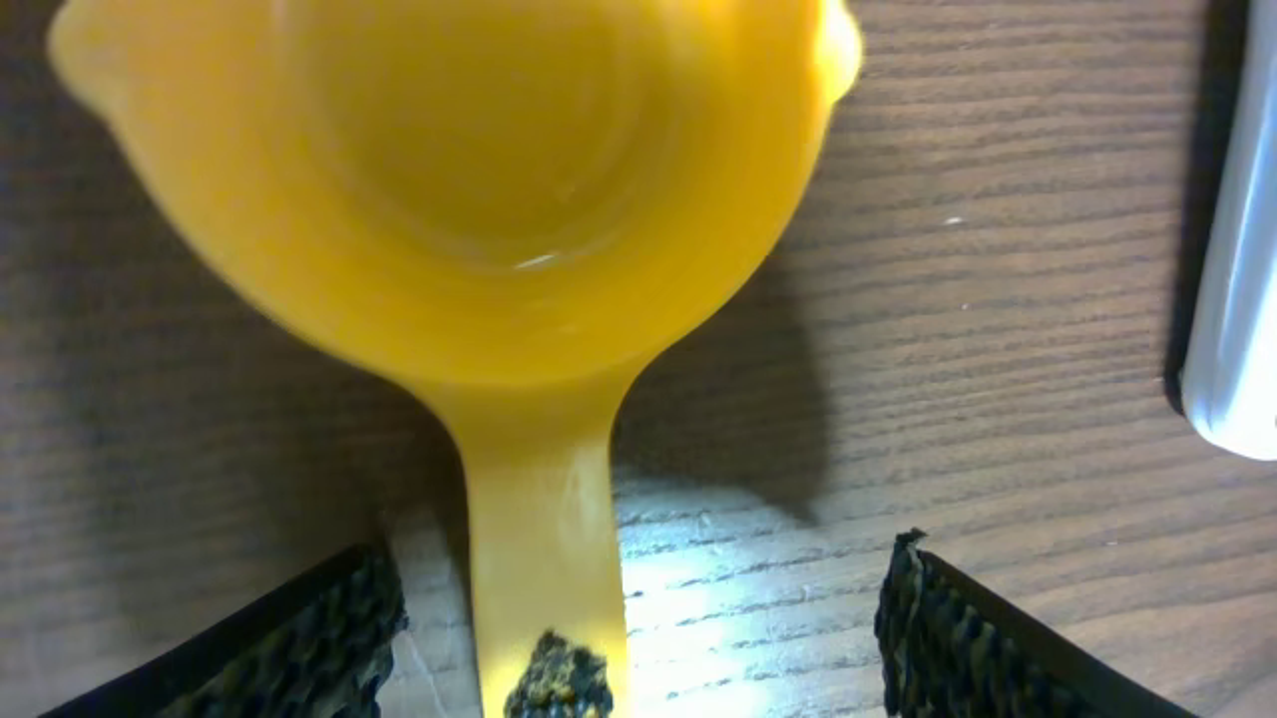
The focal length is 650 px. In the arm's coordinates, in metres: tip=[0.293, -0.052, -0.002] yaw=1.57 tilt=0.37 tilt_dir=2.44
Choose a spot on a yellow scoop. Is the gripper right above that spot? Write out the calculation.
Yellow scoop: at (485, 180)
Spot straight below the gripper: (623, 558)
Offset right in the image: about -0.020 m
Offset up in the image: about 0.058 m
Image right, in the arm's axes = (cos(yaw), sin(yaw)) = (cos(1.57), sin(1.57)) = (0.001, 1.000)
Image up, in the arm's axes = (-sin(yaw), cos(yaw)) = (-1.000, 0.001)
Move = offset right * image right + offset up * image up = -0.020 * (0.001, 1.000) + 0.058 * (-1.000, 0.001) = (-0.058, -0.020) m
New position = tip + move = (0.293, -0.052) + (-0.058, -0.020) = (0.235, -0.072) m
Distance to move = sqrt((-0.058)^2 + (-0.020)^2) = 0.061 m
Lined up (within 0.02 m)? 0.061 >= 0.02, so no
